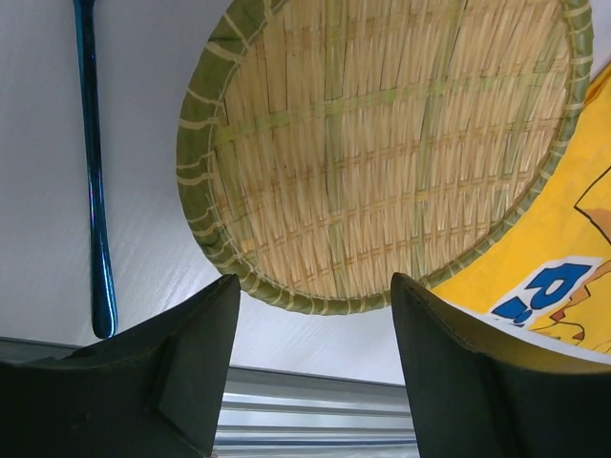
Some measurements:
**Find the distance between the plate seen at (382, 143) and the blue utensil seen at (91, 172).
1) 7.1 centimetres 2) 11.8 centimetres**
2)

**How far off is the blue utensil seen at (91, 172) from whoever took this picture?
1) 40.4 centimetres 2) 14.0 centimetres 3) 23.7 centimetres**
2)

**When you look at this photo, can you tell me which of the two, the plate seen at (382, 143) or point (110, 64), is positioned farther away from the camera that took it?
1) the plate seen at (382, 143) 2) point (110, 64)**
1)

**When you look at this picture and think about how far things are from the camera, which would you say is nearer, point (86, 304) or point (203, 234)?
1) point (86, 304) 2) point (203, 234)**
2)

